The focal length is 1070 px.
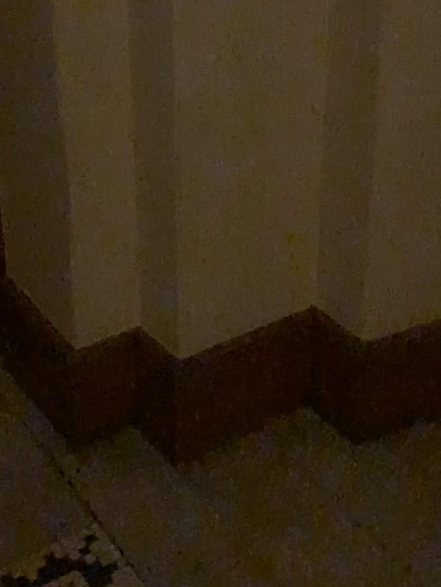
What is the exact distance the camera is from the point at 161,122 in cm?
188

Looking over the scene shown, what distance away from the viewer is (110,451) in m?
2.28

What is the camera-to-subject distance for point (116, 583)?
6.48ft

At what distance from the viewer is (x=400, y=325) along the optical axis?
221cm

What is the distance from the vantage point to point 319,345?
7.57 ft

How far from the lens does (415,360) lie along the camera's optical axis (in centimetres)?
226

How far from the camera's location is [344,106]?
206cm

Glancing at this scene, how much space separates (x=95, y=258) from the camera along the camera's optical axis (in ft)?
6.99

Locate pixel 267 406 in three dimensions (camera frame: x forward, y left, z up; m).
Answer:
(2.31, -0.10, -0.23)

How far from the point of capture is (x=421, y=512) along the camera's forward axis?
6.96 ft

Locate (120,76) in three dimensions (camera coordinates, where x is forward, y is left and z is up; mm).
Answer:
(1906, 180, 390)

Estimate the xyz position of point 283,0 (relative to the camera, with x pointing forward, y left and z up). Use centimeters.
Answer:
(189, -11, 53)
